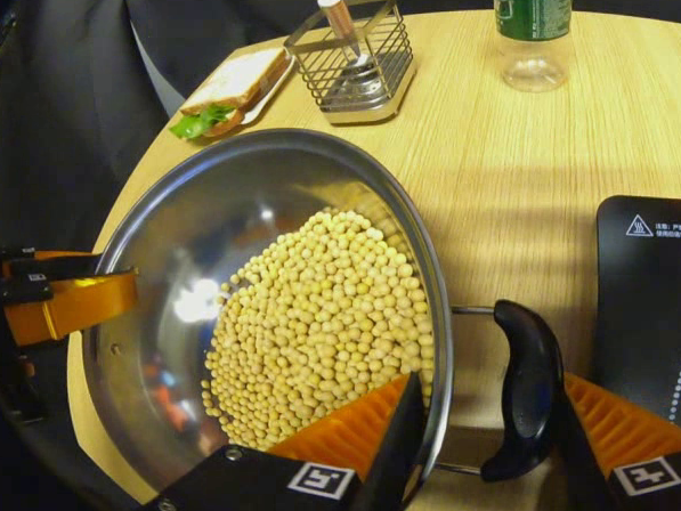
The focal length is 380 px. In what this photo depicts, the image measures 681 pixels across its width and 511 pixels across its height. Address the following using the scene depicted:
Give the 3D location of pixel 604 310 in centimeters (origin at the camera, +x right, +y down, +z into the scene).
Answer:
(10.5, 2.9, 11.9)

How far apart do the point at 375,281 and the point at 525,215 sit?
9.5 centimetres

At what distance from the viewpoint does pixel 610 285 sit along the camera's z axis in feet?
0.397

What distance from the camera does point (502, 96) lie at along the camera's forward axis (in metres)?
0.234

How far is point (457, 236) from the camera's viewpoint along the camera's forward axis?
197 millimetres

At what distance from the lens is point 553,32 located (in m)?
0.171

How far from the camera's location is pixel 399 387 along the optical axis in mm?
133

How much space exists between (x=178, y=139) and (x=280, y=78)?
14.7cm

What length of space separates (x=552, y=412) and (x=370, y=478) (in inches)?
2.64

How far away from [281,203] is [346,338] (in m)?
0.099

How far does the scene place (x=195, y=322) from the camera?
0.759 ft

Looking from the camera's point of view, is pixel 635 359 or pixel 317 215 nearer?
pixel 635 359

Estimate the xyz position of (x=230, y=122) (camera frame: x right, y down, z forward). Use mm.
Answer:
(-116, -136, 323)

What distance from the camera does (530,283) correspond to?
6.58 inches

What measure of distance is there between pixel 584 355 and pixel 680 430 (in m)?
0.082

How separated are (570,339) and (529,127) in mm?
166

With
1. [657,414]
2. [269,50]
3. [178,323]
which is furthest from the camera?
[269,50]

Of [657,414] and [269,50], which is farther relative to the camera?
[269,50]

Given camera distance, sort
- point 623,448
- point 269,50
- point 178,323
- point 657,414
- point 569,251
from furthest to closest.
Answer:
1. point 269,50
2. point 178,323
3. point 569,251
4. point 657,414
5. point 623,448

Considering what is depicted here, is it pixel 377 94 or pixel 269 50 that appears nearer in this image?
pixel 377 94

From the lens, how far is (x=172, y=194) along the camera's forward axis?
21.7 cm

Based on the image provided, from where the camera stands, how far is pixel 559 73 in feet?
0.668

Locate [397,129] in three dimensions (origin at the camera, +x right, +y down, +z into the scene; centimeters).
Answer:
(3.9, -10.8, 25.9)
